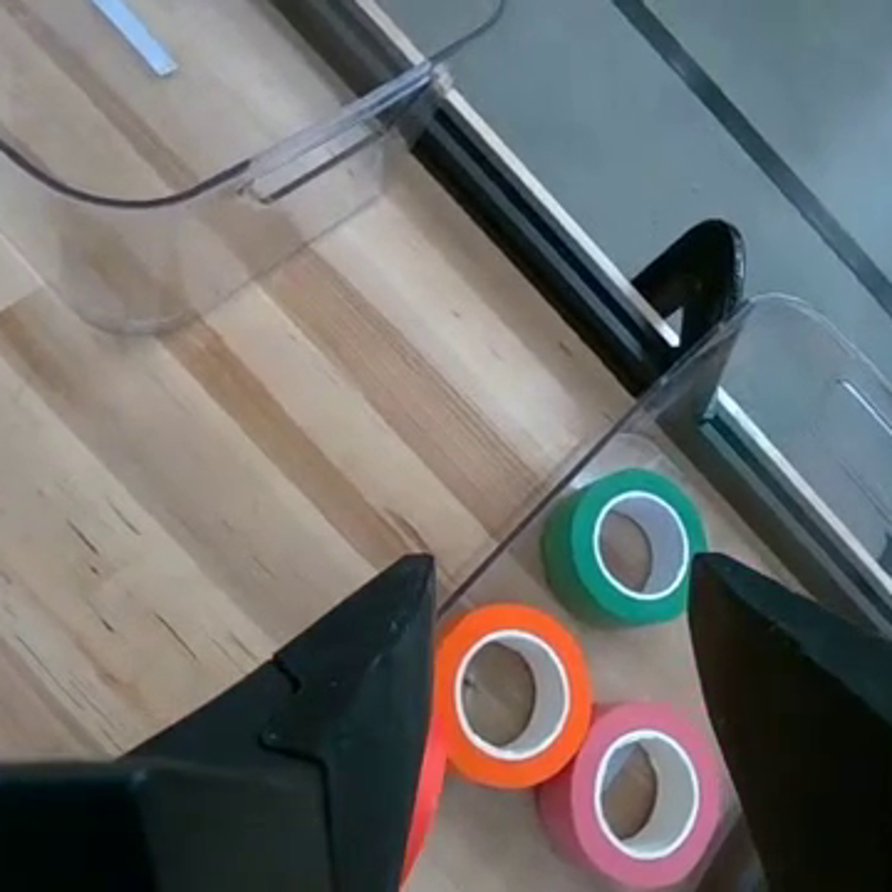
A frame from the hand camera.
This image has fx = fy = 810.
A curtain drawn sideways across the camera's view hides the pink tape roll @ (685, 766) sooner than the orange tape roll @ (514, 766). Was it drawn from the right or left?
right
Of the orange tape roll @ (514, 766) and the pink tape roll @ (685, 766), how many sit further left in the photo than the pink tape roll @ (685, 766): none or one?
one
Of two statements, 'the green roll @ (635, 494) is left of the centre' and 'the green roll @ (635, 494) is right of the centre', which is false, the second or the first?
the first
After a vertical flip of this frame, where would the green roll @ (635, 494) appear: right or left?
right
